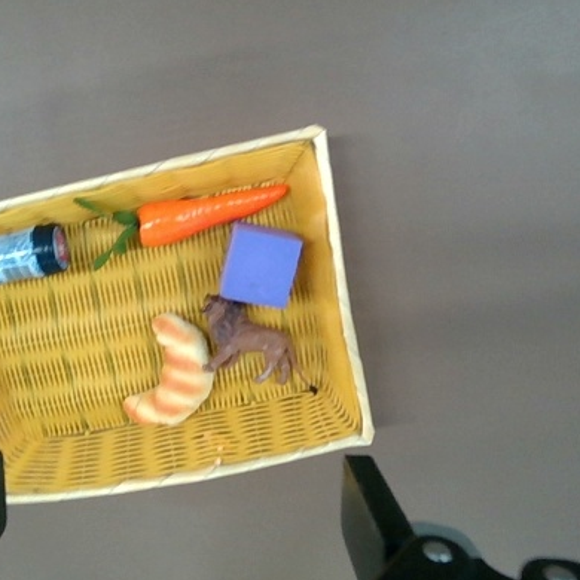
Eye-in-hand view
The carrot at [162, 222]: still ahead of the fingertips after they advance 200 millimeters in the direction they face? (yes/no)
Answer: yes
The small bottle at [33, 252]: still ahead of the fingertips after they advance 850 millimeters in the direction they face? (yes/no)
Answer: no
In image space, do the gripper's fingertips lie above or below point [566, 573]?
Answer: above
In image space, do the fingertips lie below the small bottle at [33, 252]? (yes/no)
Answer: yes
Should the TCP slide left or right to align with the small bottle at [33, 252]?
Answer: left
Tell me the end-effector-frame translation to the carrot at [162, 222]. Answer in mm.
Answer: 35 left / 50 up / 365 forward
